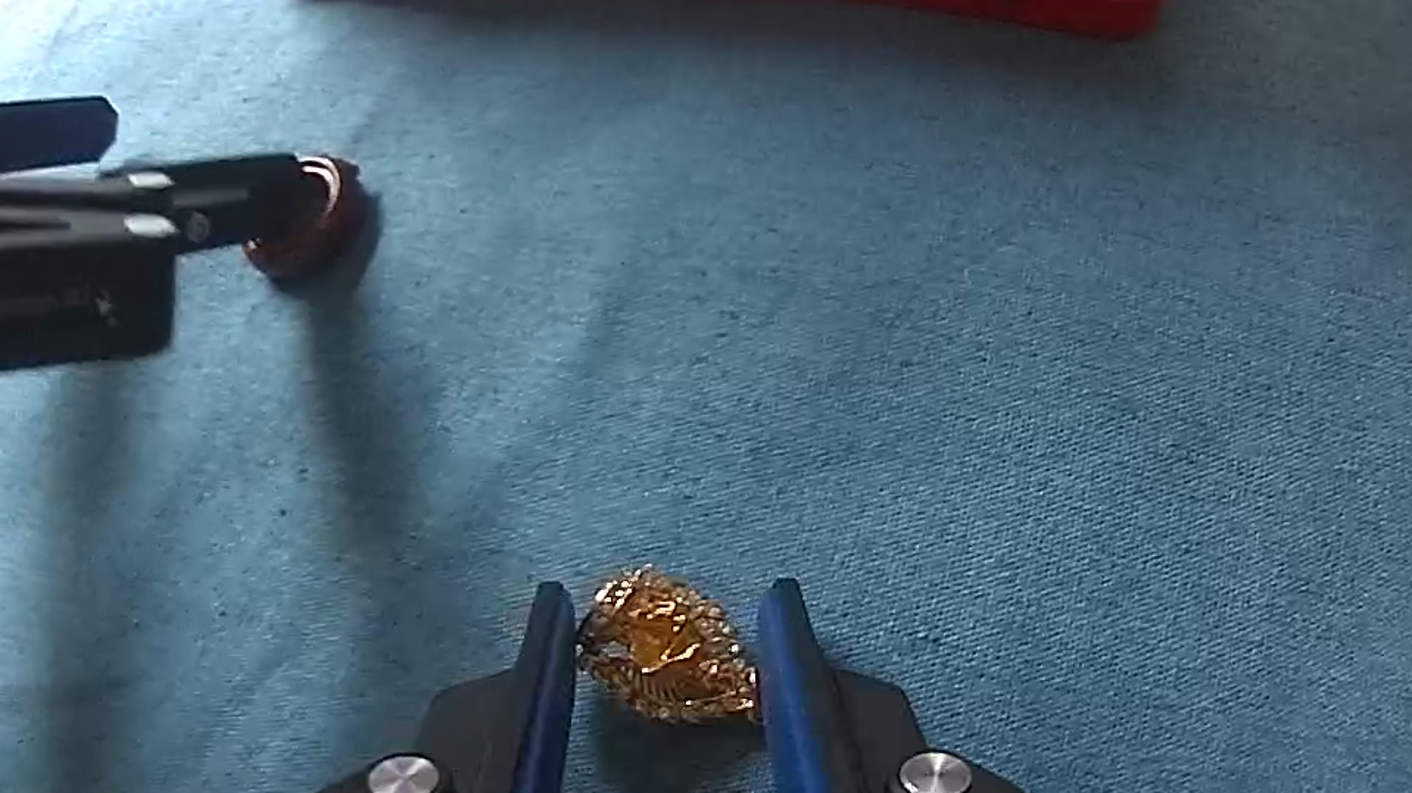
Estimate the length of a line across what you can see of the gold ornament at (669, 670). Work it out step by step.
True size ≈ 2.2 cm
Edge pixels: (669, 575), (669, 724)
Size in pixels = 724 - 575 = 149 px
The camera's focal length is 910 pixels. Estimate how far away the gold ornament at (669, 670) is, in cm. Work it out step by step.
Depth = focal length × true size / size in pixels = 910 × 2.2 / 149 = 13.4 cm
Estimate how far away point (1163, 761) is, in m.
0.11
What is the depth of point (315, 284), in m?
0.18
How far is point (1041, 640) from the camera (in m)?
0.12
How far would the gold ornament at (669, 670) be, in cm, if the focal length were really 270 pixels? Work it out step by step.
Depth = focal length × true size / size in pixels = 270 × 2.2 / 149 = 4.0 cm
